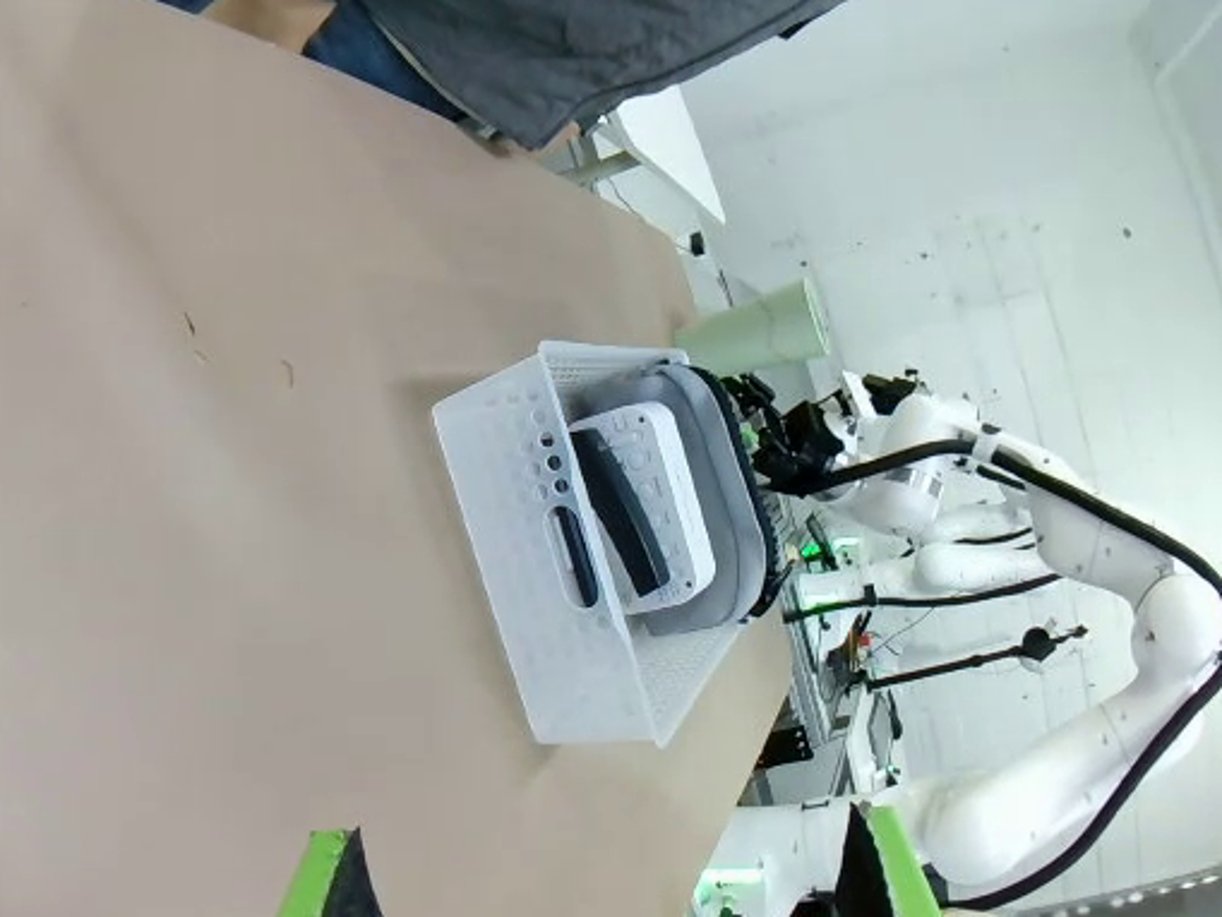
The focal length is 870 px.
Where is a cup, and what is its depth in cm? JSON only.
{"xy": [757, 334], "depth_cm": 87.7}
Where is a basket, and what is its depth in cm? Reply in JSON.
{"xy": [577, 670], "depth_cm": 44.6}
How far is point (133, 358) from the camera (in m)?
0.278
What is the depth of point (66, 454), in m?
0.246
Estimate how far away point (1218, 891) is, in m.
2.711
